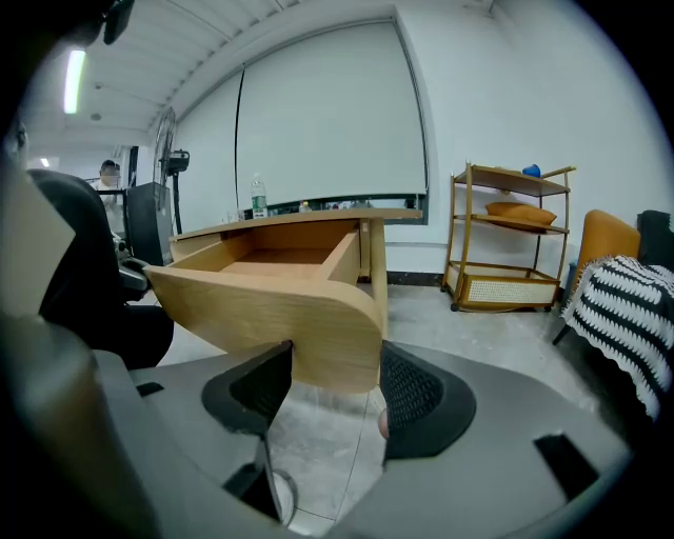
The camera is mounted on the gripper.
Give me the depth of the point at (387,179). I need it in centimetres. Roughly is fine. 105 centimetres.
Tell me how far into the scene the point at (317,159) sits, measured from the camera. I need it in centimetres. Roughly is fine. 114 centimetres.
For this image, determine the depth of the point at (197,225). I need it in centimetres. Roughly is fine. 177 centimetres.
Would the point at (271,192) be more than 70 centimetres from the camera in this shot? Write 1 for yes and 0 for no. 1
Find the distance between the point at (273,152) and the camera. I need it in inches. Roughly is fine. 48 inches.
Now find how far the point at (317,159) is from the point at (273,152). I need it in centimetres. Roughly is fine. 47 centimetres.
